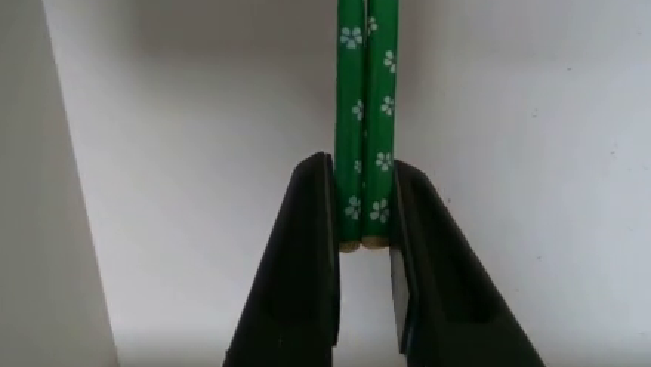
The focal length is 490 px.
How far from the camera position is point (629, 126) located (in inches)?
7.10

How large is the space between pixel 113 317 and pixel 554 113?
0.660 feet

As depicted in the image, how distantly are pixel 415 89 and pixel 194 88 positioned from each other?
81 mm

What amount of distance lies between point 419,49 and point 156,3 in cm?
9.4

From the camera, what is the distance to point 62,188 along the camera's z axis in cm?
17.8

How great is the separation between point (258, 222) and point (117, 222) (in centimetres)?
5.7

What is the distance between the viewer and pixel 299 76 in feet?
0.58

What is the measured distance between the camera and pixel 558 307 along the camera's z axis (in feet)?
0.68

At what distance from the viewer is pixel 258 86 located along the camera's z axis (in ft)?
0.59

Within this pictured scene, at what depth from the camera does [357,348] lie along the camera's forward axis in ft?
0.68

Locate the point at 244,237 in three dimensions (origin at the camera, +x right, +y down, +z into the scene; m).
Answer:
(-0.033, 0.022, 0.200)

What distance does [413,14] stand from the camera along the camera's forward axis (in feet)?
0.55

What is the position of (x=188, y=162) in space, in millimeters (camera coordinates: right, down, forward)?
(-53, -8, 189)

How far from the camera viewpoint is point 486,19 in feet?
0.56

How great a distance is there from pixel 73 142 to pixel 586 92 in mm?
192

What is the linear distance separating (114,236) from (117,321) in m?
0.04

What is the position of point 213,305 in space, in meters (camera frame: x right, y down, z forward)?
(-0.049, 0.053, 0.211)

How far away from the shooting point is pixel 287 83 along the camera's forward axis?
7.00 inches
